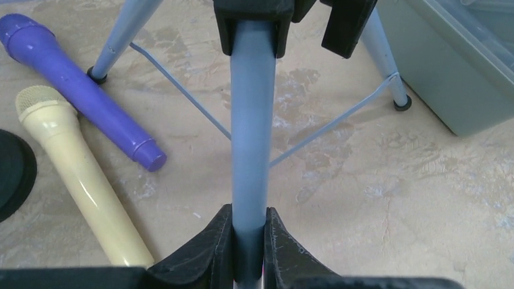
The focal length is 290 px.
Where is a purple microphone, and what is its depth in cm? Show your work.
Location: (29, 40)
Endpoints: (1, 18), (166, 158)
Span in the image = sqrt((166 - 1)^2 + (158 - 18)^2) = 216 px
True span: about 23.3 cm
Distance = focal length * true span / span in the image = 290 * 23.3 / 216 = 31.3 cm
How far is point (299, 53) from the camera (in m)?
0.378
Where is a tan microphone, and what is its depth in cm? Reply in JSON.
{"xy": [46, 113], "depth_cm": 27.7}
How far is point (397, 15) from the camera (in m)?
0.313
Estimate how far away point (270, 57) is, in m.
0.085
